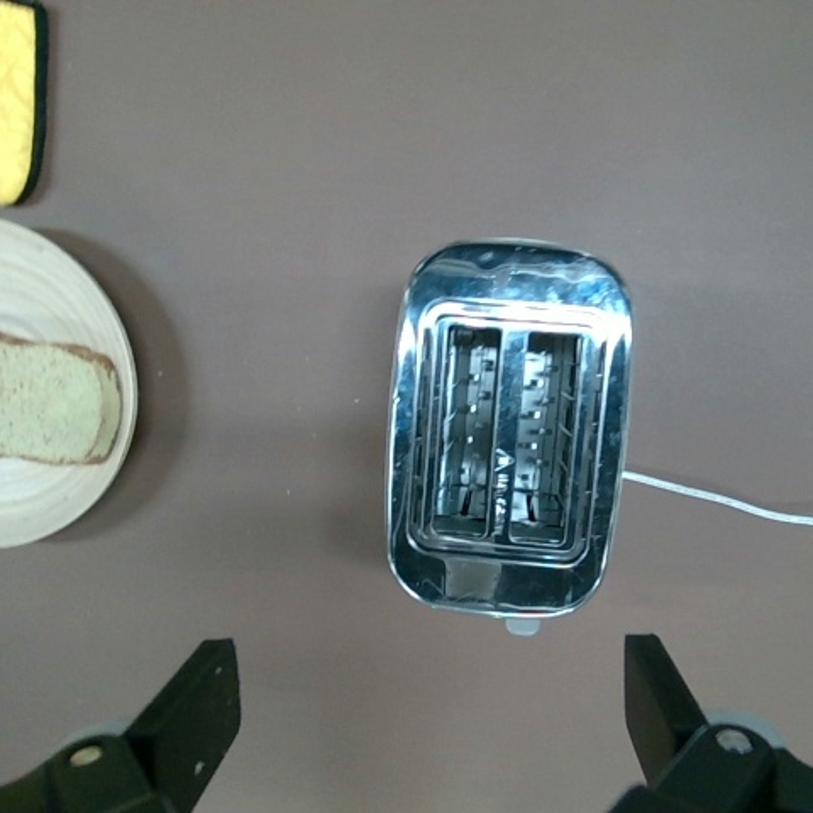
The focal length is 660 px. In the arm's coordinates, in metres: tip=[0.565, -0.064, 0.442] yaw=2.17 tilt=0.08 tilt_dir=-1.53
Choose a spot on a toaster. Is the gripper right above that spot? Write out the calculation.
Toaster: at (514, 441)
Where the gripper would land: (486, 460)
Gap right in the image ≈ 0.020 m
Gap up in the image ≈ 0.019 m
Image right, in the arm's axes = (cos(yaw), sin(yaw)) = (cos(2.17), sin(2.17)) = (-0.564, 0.826)
Image up, in the arm's axes = (-sin(yaw), cos(yaw)) = (-0.826, -0.564)
Move = gap right * image right + gap up * image up = 0.020 * (-0.564, 0.826) + 0.019 * (-0.826, -0.564) = (-0.027, 0.006) m
New position = tip + move = (0.565, -0.064) + (-0.027, 0.006) = (0.538, -0.058) m
Length of the move = sqrt((-0.027)^2 + 0.006^2) = 0.028 m
Lined up (within 0.02 m)? 0.028 >= 0.02, so no
